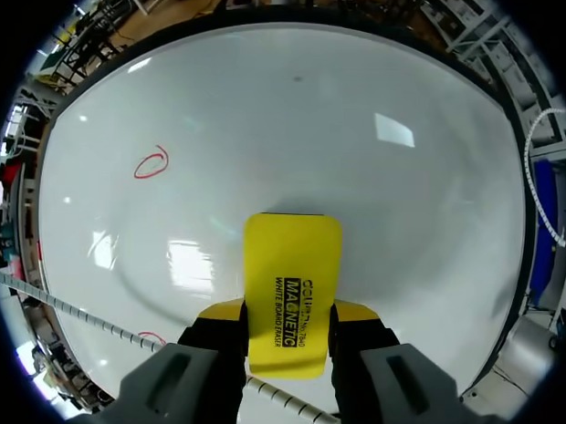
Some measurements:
### Tell me how far into the scene the spot at pixel 422,266 sits, measured from the camera. Answer in centimeters. Spell it out.
twelve centimetres

### Depth of the spot at pixel 382,158 from the viewer, in centimeters? Spell it out.
twelve centimetres

### Tell me the distance between the camera and the yellow rectangular eraser at 291,268. Answer in centimeters. Spell it out.
eight centimetres

### Are the camera and the spot at pixel 369,64 less than 22 centimetres apart? Yes or no?
yes

